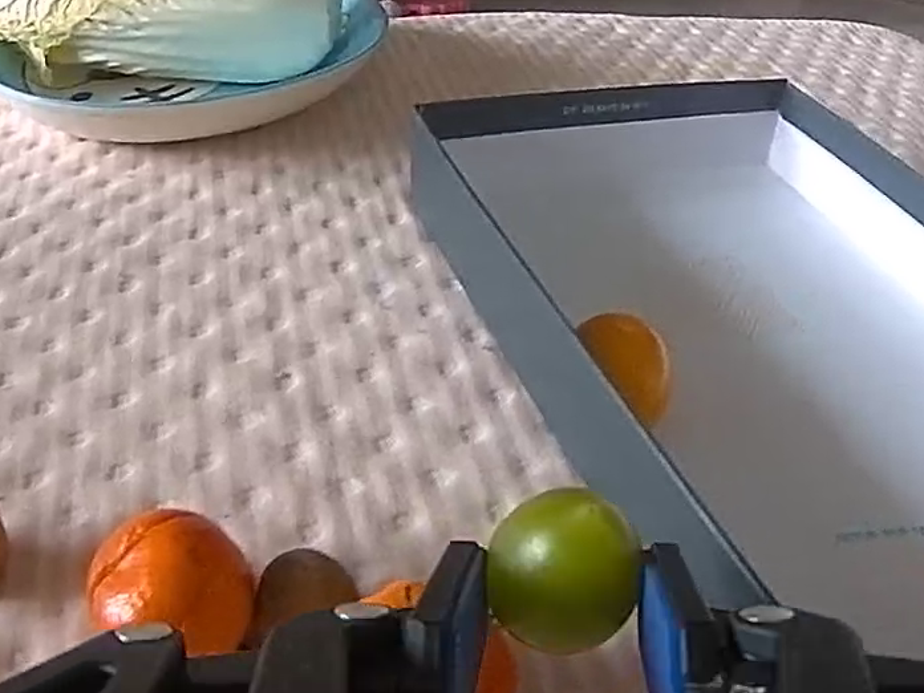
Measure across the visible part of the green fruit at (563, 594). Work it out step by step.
Actual span ≈ 2.5 cm
Endpoints: (563, 489), (563, 653)
Span in the image = 653 − 489 = 164 px
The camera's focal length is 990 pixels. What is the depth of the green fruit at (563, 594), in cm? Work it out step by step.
Depth = focal length × actual span ÷ span in the image = 990 × 2.5 ÷ 164 = 15.1 cm
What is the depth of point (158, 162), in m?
0.389
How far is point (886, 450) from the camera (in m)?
0.290
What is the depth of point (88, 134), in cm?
38.4
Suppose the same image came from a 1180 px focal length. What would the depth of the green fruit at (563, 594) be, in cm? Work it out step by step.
Depth = focal length × actual span ÷ span in the image = 1180 × 2.5 ÷ 164 = 18.0 cm
